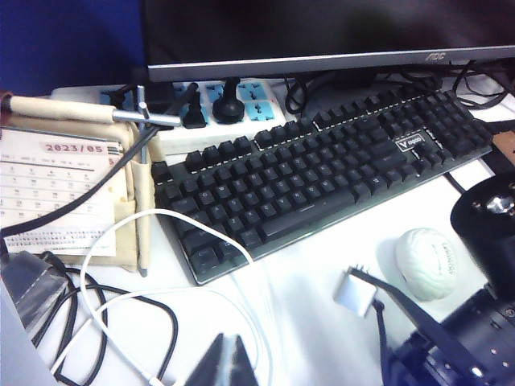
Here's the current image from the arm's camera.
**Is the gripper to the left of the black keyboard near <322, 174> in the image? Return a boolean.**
True

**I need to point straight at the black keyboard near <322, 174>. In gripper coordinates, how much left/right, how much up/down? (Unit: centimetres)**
Go 7.1 centimetres to the right and 10.0 centimetres down.

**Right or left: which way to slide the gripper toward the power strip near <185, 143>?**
Left, that's it.

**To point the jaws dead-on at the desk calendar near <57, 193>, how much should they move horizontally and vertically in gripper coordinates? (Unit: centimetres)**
To center the desk calendar near <57, 193> on the tool axis, the gripper moves 15.9 centimetres to the left and 6.3 centimetres down.

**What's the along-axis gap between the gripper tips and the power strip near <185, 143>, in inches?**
Still 13.1 inches.

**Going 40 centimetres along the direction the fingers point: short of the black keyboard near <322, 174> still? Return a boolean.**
False

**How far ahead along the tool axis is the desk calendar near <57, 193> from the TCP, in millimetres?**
Estimated 192 millimetres.

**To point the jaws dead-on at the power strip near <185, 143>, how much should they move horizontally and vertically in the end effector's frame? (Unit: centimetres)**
The in-plane displacement from the gripper axis to the power strip near <185, 143> amounts to 8.5 centimetres to the left and 7.4 centimetres down.

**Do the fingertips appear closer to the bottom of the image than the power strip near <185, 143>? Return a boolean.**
True.

